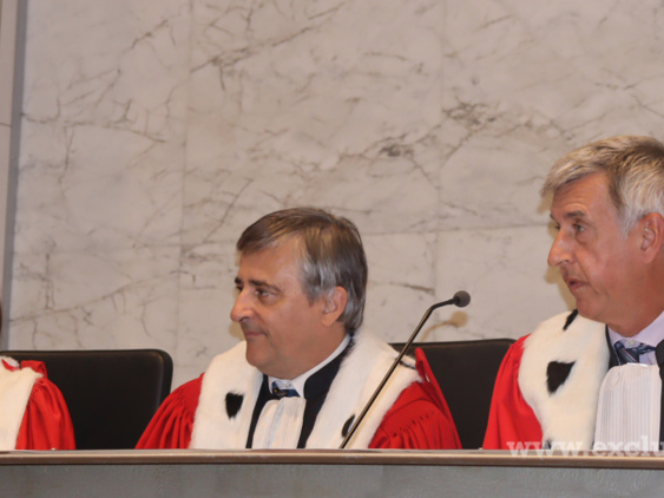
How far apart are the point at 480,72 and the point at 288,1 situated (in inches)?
35.9

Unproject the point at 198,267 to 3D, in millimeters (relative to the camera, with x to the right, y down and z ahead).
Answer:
(-536, 74, 5066)

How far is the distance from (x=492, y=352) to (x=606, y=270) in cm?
55

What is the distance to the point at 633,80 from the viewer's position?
13.8 ft

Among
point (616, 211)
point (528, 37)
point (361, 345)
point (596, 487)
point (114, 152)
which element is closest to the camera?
point (596, 487)

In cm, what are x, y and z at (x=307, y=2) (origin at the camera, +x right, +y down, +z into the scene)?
(-10, -96, 494)

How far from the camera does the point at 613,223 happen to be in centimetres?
287

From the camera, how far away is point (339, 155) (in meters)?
4.78

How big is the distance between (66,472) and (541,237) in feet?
9.10

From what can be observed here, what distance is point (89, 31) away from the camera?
5.45 meters

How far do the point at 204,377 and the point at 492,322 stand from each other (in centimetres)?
122

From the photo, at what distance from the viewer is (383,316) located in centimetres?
464

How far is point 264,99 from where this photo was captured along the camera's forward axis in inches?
196

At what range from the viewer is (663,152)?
2947 mm

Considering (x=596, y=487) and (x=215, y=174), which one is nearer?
(x=596, y=487)

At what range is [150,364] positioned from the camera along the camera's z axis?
3476mm

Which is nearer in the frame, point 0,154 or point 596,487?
point 596,487

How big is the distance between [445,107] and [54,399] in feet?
6.03

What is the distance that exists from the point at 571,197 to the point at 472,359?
615 mm

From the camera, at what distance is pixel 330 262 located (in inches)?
133

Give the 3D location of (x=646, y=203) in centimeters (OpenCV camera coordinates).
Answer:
(71, -10, 288)

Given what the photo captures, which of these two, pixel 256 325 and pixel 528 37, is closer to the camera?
pixel 256 325

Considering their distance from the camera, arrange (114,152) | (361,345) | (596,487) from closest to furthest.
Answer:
(596,487) → (361,345) → (114,152)
